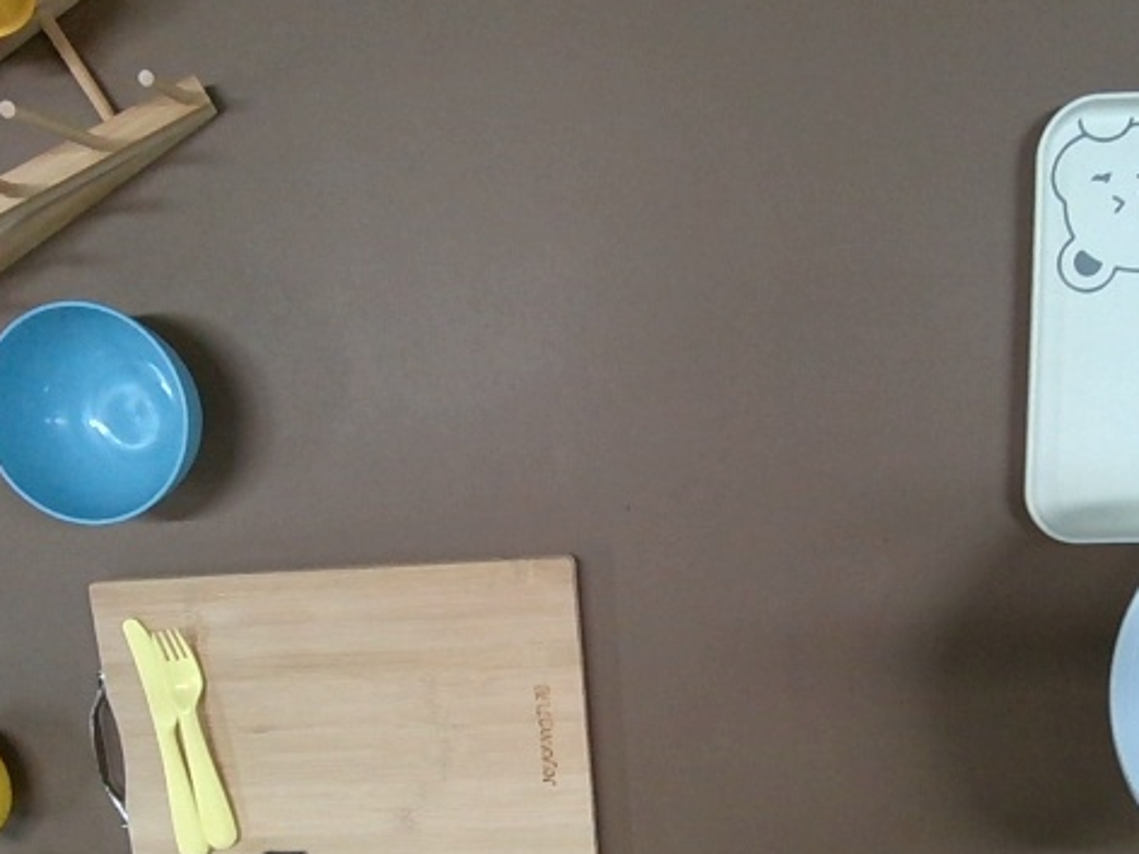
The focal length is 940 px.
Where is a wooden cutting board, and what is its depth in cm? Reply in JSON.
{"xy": [394, 708], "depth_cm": 62.8}
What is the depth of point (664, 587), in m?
0.616
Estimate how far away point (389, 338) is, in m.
0.600
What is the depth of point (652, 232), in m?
0.580
